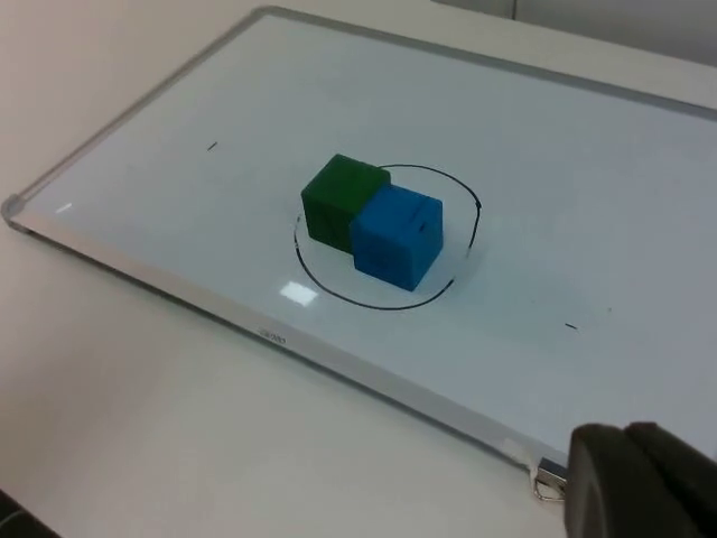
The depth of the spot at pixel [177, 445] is 43.5 cm.
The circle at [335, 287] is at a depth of 50.6 cm.
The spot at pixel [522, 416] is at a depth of 42.4 cm.
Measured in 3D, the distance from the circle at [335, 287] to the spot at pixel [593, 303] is 18.3 cm.
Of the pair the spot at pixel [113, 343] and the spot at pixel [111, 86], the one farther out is the spot at pixel [111, 86].
